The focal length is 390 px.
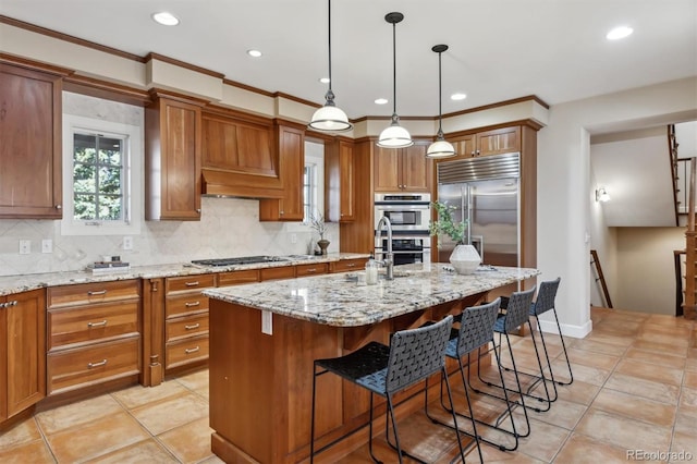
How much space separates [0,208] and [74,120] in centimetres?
101

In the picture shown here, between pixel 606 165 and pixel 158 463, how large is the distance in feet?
24.5

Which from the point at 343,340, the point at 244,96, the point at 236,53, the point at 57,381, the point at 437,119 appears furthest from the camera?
the point at 437,119

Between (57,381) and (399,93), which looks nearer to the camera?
(57,381)

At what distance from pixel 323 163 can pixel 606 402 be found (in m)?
4.02

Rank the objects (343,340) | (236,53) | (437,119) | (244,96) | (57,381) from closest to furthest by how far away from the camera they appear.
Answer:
(343,340), (57,381), (236,53), (244,96), (437,119)

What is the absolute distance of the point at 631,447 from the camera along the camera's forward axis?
2258mm

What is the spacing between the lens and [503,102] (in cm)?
455

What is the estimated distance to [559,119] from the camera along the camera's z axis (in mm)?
4625

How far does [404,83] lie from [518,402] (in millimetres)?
3048

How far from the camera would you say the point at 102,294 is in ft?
9.57

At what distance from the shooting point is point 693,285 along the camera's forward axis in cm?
530

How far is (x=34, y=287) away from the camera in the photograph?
8.34ft

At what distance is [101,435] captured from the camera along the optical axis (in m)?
2.41

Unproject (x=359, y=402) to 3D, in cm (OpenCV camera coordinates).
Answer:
(7, 100, 229)

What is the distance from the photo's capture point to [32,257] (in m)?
3.05

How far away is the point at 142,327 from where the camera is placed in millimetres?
3109

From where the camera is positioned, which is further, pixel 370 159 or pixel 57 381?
pixel 370 159

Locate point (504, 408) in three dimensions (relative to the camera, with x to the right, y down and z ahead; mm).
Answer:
(1101, 1246, 2754)

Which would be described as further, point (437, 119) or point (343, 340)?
point (437, 119)

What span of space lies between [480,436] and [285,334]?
4.68 ft

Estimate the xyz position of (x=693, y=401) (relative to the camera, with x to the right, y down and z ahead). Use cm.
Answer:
(252, 124, 285)

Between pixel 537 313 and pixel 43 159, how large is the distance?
12.5ft
